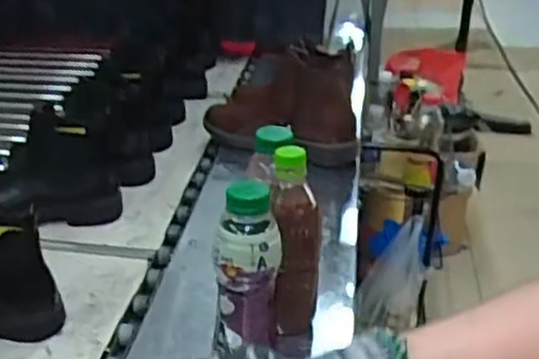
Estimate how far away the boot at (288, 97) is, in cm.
118.0
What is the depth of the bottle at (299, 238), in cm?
72.9
